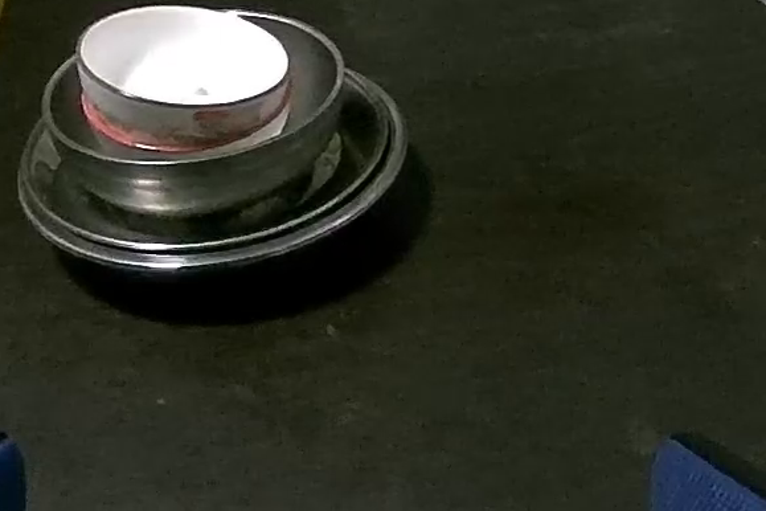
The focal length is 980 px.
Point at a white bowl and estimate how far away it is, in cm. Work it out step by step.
Pixel: (167, 76)
Opposite edges: (81, 78), (289, 78)
Apparent size = 289 - 81 = 208 px
Actual size ≈ 8.2 cm
Depth = focal length · actual size / apparent size = 980 · 8.2 / 208 = 38.6 cm
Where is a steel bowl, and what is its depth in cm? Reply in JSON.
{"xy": [144, 183], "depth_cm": 36.5}
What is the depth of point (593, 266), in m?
0.380
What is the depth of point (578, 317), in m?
0.358
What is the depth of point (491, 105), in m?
0.486
